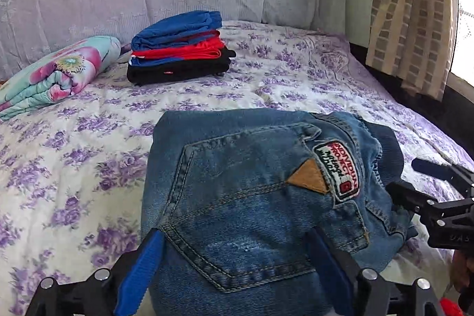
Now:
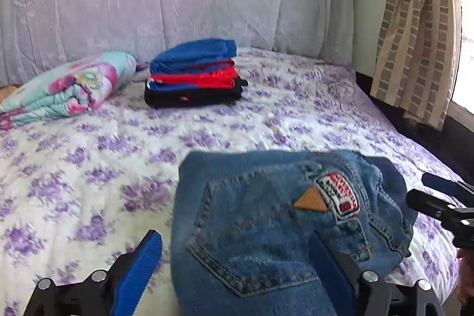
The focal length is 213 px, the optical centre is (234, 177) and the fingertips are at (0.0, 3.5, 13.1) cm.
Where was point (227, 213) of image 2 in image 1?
[206, 185]
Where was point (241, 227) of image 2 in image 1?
[223, 203]
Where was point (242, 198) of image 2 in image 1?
[225, 164]
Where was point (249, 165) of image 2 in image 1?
[234, 125]
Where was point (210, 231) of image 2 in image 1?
[186, 207]
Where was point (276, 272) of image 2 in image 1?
[266, 262]
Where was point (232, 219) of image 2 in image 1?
[212, 192]
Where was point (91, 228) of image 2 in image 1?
[65, 211]
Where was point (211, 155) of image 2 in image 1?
[187, 114]
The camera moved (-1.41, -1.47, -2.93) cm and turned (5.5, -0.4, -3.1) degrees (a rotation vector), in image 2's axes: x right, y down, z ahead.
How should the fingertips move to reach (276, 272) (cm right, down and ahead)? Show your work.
Same point in image 1: (266, 262)
Lens distortion: too large to triangulate
Estimated depth: about 11.7 cm
Right of the camera: about 2.5 cm
Down from the camera: about 5.7 cm
Offset = (right, down, depth) - fingertips = (2.5, 5.7, 11.7) - (0.0, 3.5, 13.1) = (2.5, 2.2, -1.4) cm
Between the fingers? maybe
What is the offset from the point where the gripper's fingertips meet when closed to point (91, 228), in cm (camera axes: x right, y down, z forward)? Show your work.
Same point in image 1: (65, 211)
Lens distortion: too large to triangulate
Estimated depth: about 18.9 cm
Right of the camera: about -15.6 cm
Down from the camera: about 5.5 cm
Offset = (right, down, depth) - fingertips = (-15.6, 5.5, 18.9) - (0.0, 3.5, 13.1) = (-15.6, 2.0, 5.8) cm
Between the fingers? no
